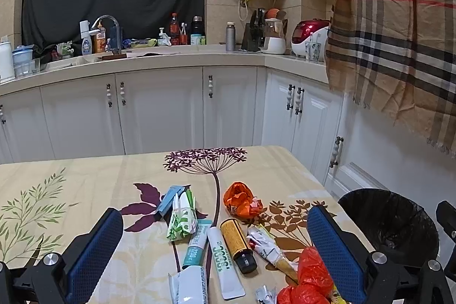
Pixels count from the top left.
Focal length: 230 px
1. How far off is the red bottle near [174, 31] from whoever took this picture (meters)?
1.529
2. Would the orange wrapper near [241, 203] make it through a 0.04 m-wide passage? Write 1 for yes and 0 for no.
0
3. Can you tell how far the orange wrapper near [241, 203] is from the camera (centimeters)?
30.1
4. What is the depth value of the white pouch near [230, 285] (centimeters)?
20.9
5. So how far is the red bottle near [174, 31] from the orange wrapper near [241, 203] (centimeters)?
157.5
